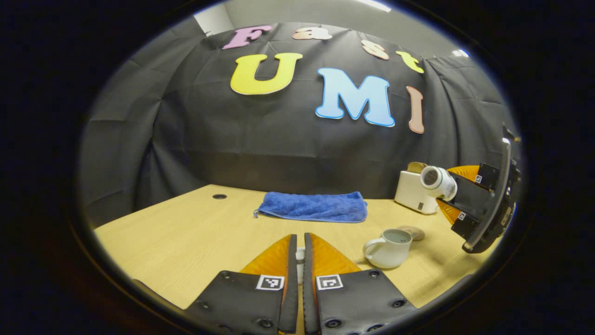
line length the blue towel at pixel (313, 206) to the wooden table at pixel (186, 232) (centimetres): 37.2
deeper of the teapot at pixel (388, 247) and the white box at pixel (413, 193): white box
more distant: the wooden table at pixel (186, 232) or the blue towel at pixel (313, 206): blue towel
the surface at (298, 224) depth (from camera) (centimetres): 37.9
